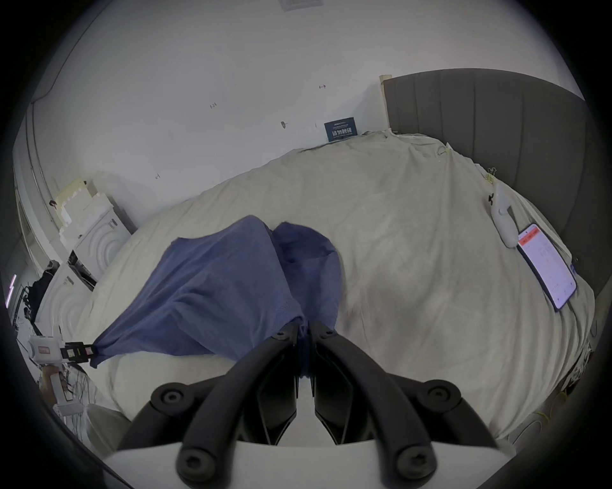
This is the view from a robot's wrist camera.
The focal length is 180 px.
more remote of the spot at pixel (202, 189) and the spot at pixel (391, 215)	the spot at pixel (202, 189)
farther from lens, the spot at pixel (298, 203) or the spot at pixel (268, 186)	the spot at pixel (268, 186)
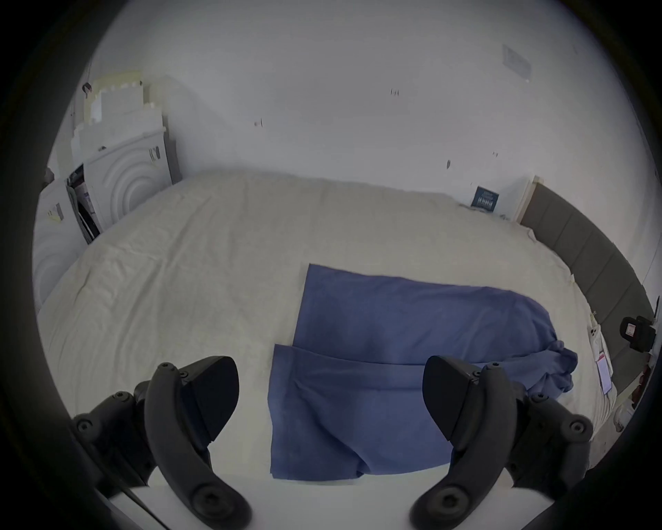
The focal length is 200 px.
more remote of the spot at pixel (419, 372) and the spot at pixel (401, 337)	the spot at pixel (401, 337)
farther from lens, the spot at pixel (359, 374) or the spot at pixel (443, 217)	the spot at pixel (443, 217)
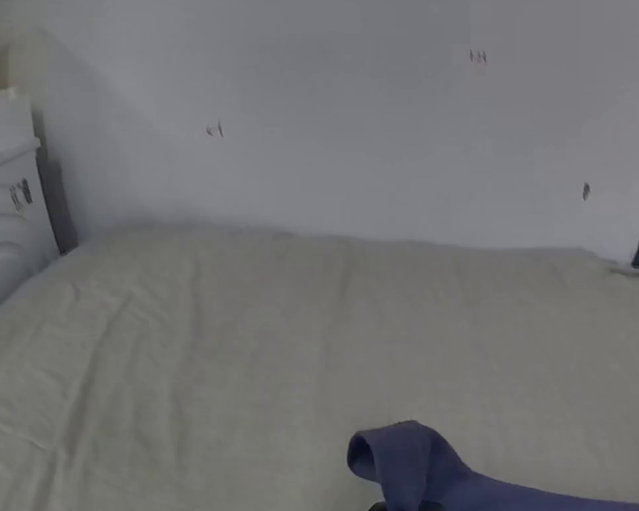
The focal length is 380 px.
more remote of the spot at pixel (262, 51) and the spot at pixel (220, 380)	the spot at pixel (262, 51)
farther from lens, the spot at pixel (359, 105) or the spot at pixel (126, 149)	the spot at pixel (126, 149)
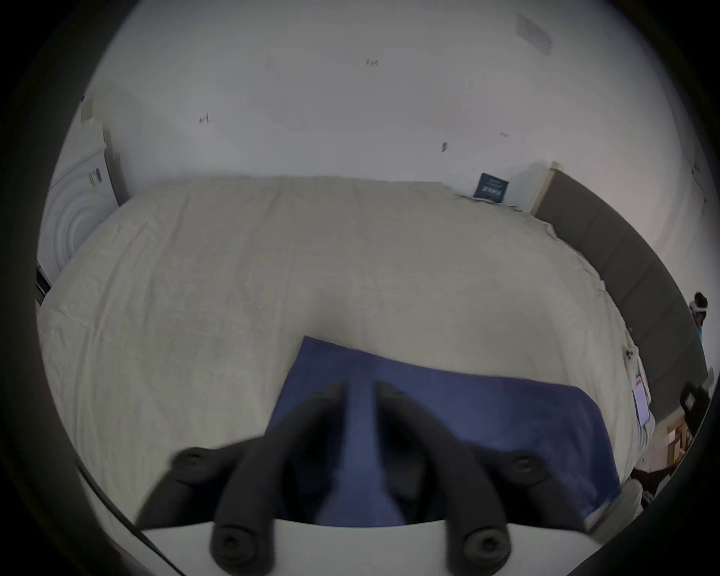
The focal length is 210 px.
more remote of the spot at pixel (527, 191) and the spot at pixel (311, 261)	the spot at pixel (527, 191)
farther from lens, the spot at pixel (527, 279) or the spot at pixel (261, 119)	the spot at pixel (261, 119)
